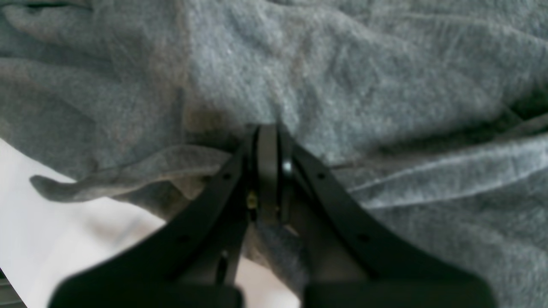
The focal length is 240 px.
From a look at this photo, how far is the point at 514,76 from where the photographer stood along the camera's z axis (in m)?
0.105

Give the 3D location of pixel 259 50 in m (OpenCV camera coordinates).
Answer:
(-0.009, -0.055, 0.124)

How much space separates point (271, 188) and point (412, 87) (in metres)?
0.084

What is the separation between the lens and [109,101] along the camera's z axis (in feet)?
0.453

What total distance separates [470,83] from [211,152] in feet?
0.430

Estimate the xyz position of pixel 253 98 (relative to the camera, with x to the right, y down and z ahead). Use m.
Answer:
(-0.011, -0.029, 0.122)

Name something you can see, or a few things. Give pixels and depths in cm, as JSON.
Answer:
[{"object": "t-shirt", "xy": [342, 72], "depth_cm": 11.7}]

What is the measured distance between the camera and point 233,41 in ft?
0.407

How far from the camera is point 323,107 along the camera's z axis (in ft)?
0.387

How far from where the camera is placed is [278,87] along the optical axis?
4.83 inches

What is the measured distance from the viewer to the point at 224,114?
4.84 inches

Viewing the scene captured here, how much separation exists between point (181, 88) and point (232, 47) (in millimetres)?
35

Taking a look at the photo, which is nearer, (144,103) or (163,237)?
(163,237)

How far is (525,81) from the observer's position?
104mm

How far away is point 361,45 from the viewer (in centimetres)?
11.5

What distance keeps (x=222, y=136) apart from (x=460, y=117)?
11.7 cm

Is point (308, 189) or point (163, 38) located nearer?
point (308, 189)

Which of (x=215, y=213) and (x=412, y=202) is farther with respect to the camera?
(x=412, y=202)
